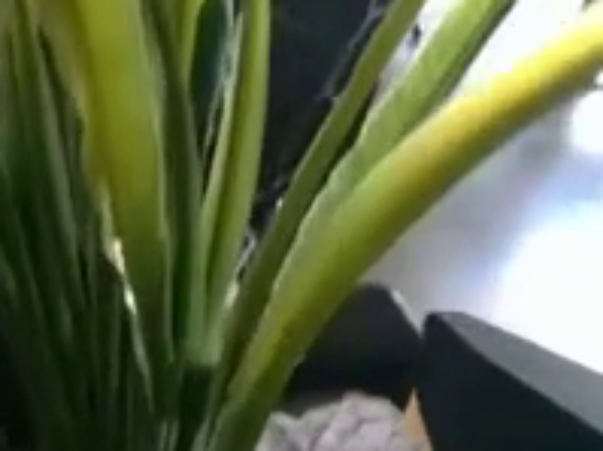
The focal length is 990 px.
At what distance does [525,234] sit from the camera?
9.388 feet

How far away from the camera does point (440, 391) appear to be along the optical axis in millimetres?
108

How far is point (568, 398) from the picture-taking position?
0.293ft

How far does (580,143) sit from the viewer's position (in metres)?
3.49
